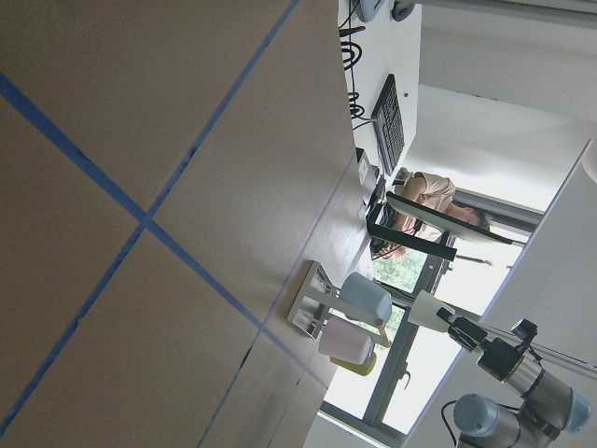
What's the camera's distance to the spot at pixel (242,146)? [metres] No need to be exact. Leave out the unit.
0.51
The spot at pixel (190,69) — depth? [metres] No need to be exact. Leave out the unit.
0.39
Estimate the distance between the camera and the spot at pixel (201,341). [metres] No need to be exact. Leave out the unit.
0.57
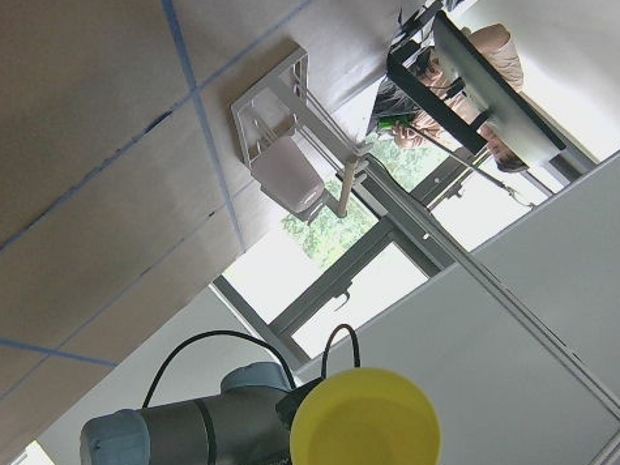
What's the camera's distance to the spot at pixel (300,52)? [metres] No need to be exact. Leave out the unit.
0.83
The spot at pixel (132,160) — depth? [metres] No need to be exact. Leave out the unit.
0.73
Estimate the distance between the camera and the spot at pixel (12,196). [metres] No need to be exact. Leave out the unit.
0.60
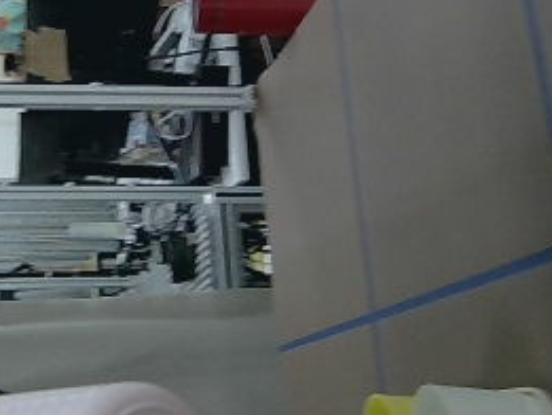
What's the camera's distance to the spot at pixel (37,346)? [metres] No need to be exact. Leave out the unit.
1.94
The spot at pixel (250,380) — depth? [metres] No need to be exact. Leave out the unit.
2.02
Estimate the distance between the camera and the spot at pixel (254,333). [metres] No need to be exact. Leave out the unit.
2.05
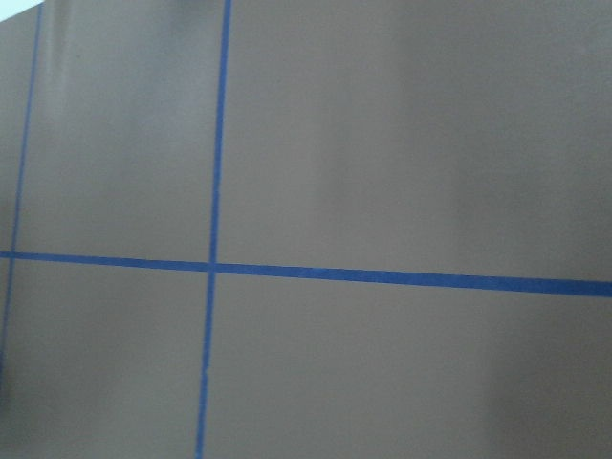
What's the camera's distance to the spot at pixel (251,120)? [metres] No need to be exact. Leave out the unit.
0.45
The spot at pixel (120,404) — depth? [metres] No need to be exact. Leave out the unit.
0.50
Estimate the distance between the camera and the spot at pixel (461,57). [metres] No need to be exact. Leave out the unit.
0.35
